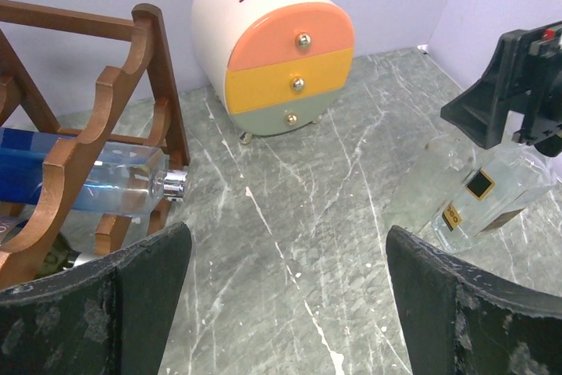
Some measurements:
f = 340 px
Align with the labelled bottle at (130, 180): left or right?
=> left
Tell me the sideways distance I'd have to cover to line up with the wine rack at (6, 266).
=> left: 7.0 in
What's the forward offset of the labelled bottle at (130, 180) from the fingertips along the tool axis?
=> 5.3 in
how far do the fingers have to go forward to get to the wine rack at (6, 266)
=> 0.4 in
